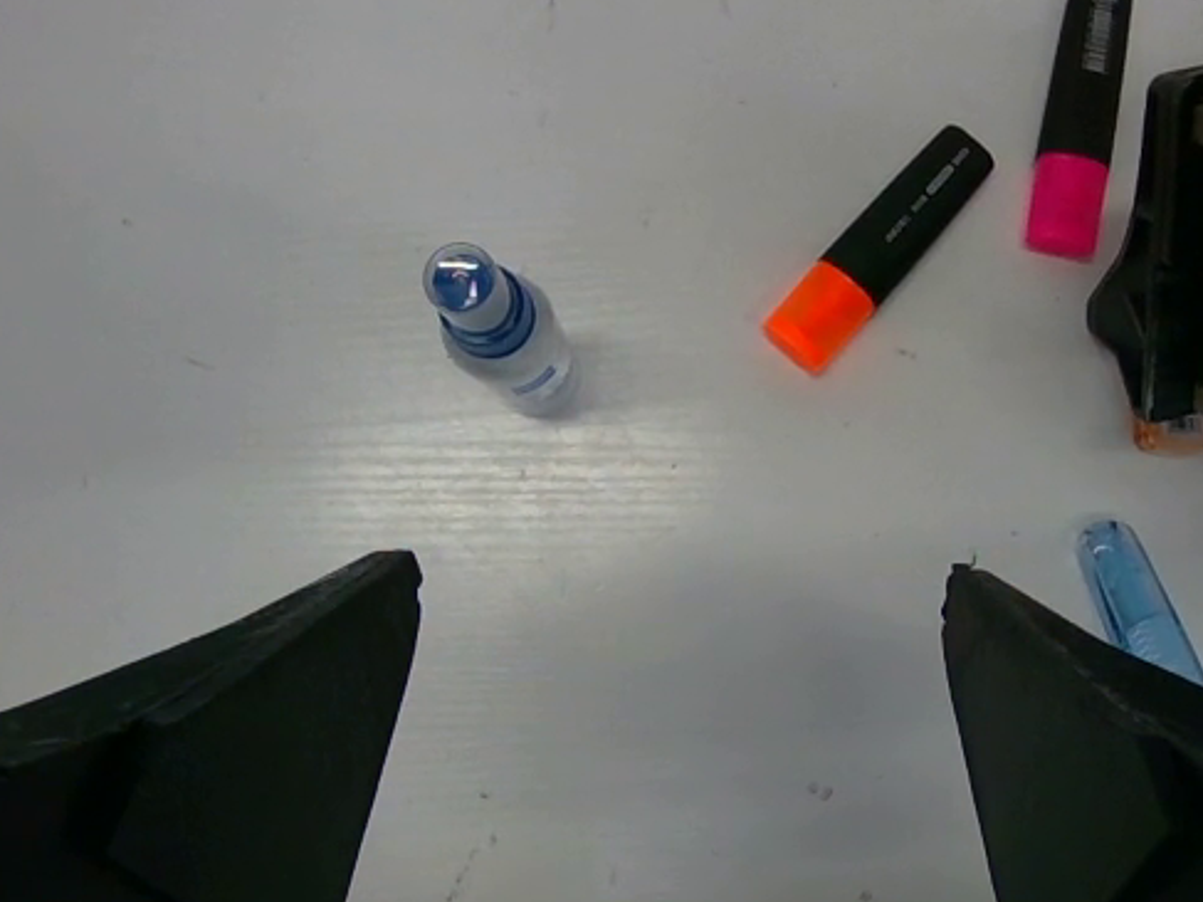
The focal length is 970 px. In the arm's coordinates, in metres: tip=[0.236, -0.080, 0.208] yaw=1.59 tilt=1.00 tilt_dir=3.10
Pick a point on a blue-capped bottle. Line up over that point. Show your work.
Blue-capped bottle: at (502, 334)
Going straight down, the gripper lands at: (652, 581)
Error right in the picture: about -0.040 m
Error up in the picture: about 0.061 m
Picture right, in the arm's axes = (cos(yaw), sin(yaw)) = (cos(1.59), sin(1.59)) = (-0.019, 1.000)
Picture up, in the arm's axes = (-sin(yaw), cos(yaw)) = (-1.000, -0.019)
Move = error right * picture right + error up * picture up = -0.040 * (-0.019, 1.000) + 0.061 * (-1.000, -0.019) = (-0.060, -0.041) m
Target = tip + move = (0.236, -0.080) + (-0.060, -0.041) = (0.176, -0.121) m
Length of the move = sqrt((-0.060)^2 + (-0.041)^2) = 0.073 m
Lined up before moving (within 0.02 m)? 0.073 >= 0.02, so no
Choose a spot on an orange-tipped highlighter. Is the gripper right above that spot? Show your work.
Orange-tipped highlighter: at (838, 297)
Going straight down, the gripper lands at: (652, 581)
Error right in the picture: about 0.063 m
Error up in the picture: about 0.098 m
Picture right, in the arm's axes = (cos(yaw), sin(yaw)) = (cos(1.59), sin(1.59)) = (-0.019, 1.000)
Picture up, in the arm's axes = (-sin(yaw), cos(yaw)) = (-1.000, -0.019)
Move = error right * picture right + error up * picture up = 0.063 * (-0.019, 1.000) + 0.098 * (-1.000, -0.019) = (-0.099, 0.061) m
Target = tip + move = (0.236, -0.080) + (-0.099, 0.061) = (0.137, -0.019) m
Length of the move = sqrt((-0.099)^2 + 0.061^2) = 0.116 m
Lined up (within 0.02 m)? 0.116 >= 0.02, so no
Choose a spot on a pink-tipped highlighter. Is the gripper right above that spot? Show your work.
Pink-tipped highlighter: at (1095, 33)
Going straight down, the gripper lands at: (652, 581)
Error right in the picture: about 0.160 m
Error up in the picture: about 0.200 m
Picture right, in the arm's axes = (cos(yaw), sin(yaw)) = (cos(1.59), sin(1.59)) = (-0.019, 1.000)
Picture up, in the arm's axes = (-sin(yaw), cos(yaw)) = (-1.000, -0.019)
Move = error right * picture right + error up * picture up = 0.160 * (-0.019, 1.000) + 0.200 * (-1.000, -0.019) = (-0.203, 0.156) m
Target = tip + move = (0.236, -0.080) + (-0.203, 0.156) = (0.033, 0.076) m
Length of the move = sqrt((-0.203)^2 + 0.156^2) = 0.256 m
Lined up (within 0.02 m)? 0.256 >= 0.02, so no
